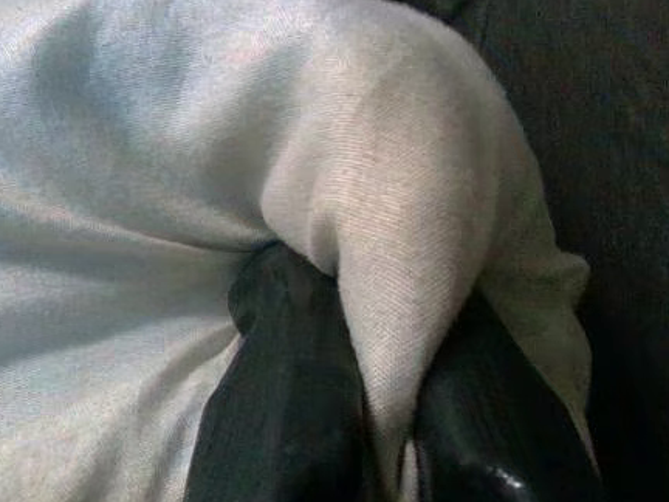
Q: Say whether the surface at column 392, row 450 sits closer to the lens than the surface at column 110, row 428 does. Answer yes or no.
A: yes
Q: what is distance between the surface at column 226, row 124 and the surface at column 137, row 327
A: 4.1 centimetres
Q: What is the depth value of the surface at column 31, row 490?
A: 8.0 centimetres
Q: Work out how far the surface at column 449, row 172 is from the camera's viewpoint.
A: 6.5 centimetres
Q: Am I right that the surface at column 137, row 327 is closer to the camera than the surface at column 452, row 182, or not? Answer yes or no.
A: no
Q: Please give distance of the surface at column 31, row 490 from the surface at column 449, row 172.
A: 6.5 centimetres
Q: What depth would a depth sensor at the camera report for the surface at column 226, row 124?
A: 8.0 centimetres
